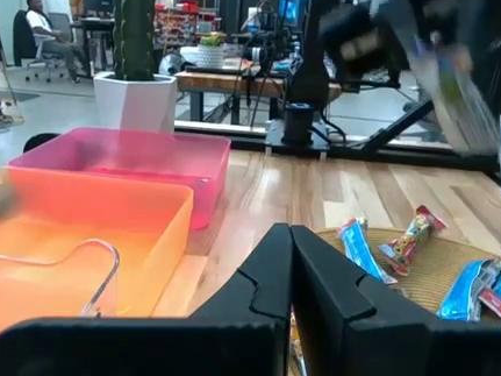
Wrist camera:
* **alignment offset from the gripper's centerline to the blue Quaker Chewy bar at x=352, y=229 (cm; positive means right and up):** [9.1, -14.1]
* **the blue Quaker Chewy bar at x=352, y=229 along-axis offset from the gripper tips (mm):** 281
